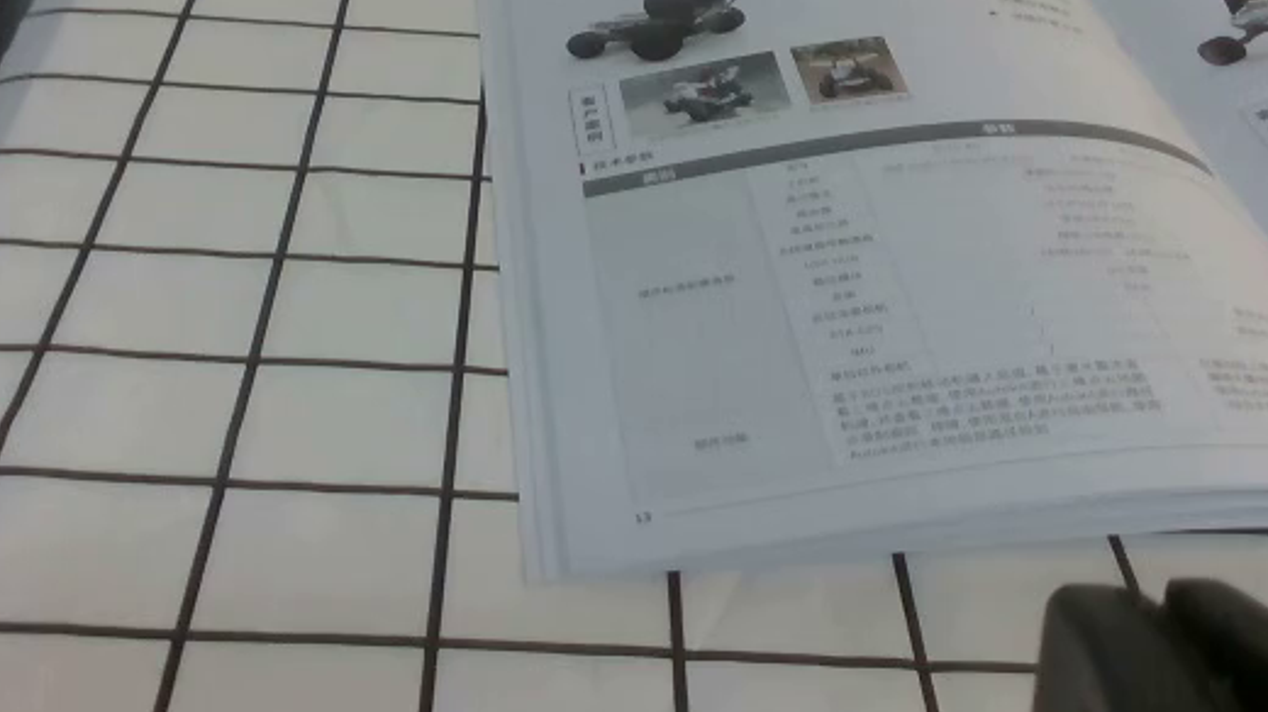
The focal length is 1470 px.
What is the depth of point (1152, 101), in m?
0.446
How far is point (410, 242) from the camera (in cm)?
37.9
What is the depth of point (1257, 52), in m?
0.463
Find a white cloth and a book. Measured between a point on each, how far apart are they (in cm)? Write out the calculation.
White cloth: at (174, 347), depth ≈ 34.3 cm
Book: at (903, 203), depth ≈ 37.9 cm
Gap across the image ≈ 18.1 cm
Depth gap = 37.9 - 34.3 = 3.6 cm
Straight-line distance = √(gap across the image² + depth gap²) = √(18.1² + 3.6²) = 18.5 cm
